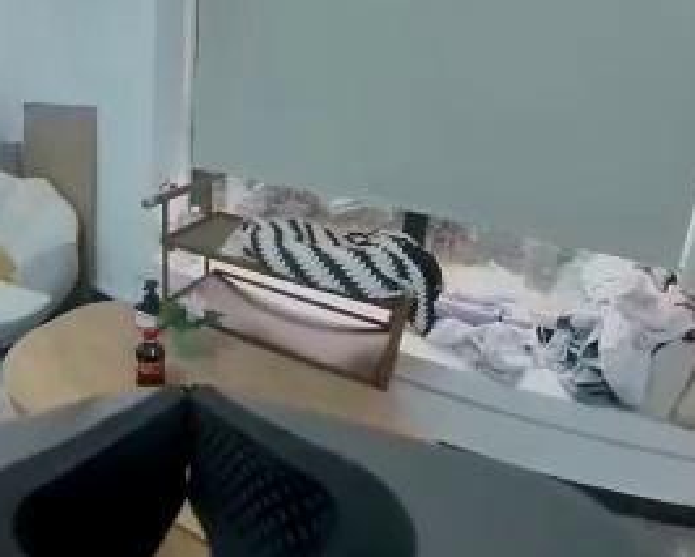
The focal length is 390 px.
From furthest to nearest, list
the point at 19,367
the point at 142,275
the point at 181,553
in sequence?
1. the point at 142,275
2. the point at 19,367
3. the point at 181,553

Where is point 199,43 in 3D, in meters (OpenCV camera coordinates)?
(-0.513, -0.895, 1.275)

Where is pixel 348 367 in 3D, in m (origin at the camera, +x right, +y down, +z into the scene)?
(0.008, 0.227, 1.071)

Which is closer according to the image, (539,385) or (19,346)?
(19,346)

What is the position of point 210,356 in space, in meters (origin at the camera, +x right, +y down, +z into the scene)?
(-0.326, 0.203, 0.957)

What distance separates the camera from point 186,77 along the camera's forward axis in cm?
131.8

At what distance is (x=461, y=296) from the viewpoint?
1.429 m

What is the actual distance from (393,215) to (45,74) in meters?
1.662

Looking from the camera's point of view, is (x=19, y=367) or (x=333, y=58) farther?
(x=333, y=58)

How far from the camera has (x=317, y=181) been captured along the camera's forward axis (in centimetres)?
136.2

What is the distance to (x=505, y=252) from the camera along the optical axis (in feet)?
5.118

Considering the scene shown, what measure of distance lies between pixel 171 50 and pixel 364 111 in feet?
2.436

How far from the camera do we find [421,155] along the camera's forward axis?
4.068 feet

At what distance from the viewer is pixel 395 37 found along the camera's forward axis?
111.8 cm

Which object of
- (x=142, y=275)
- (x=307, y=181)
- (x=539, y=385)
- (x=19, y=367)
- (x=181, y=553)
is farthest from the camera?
(x=142, y=275)

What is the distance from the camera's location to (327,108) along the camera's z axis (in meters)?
1.257

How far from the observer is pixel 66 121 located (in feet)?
4.415

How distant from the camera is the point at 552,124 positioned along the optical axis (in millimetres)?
1107

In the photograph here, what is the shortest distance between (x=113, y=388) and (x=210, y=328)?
33.5 cm

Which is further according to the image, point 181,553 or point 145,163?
point 145,163

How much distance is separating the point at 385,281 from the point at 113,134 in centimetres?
120.4

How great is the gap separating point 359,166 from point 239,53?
1.961 ft

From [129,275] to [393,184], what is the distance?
1.151m
